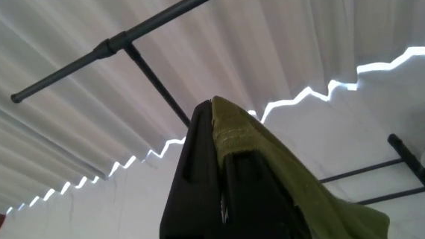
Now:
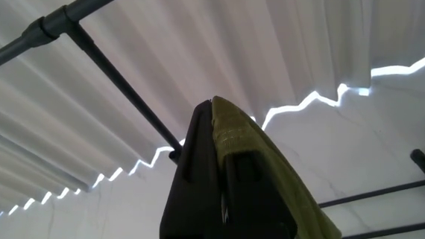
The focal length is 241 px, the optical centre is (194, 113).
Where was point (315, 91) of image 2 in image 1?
[308, 87]
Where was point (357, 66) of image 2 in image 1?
[344, 65]
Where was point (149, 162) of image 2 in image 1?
[159, 153]
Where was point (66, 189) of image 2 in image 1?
[84, 178]
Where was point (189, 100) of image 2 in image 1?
[194, 95]
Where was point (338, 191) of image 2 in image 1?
[327, 172]
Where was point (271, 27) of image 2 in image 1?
[268, 31]
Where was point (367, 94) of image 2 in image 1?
[355, 88]
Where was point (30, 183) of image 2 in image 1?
[51, 174]
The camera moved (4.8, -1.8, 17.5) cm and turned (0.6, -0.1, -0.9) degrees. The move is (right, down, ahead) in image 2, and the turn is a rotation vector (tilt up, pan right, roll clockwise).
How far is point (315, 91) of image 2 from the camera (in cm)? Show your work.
Match in image 1: (308, 87)
Lens distortion: small
Corrected for the turn = (308, 87) rotated by (-0.6, 0.1, 0.9) degrees = (309, 91)
Disparity in x = 309 - 315 = -6 px, too small to triangulate
Depth by eye ~ 136.1 cm
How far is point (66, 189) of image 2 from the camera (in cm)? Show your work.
Match in image 1: (84, 178)
Lens distortion: small
Corrected for the turn = (84, 178) rotated by (-0.6, 0.1, 0.9) degrees = (83, 179)
Disparity in x = 83 - 66 = 17 px
Pixels from centre = 83 - 194 = -111 px
Depth = (focal length * move right - pixels from centre * move ahead) / disparity = (241 * 4.8 - (-111) * 17.5) / 17 = (1156.8 - (-1942.5)) / 17 = 3099.3 / 17 = 182.3 cm
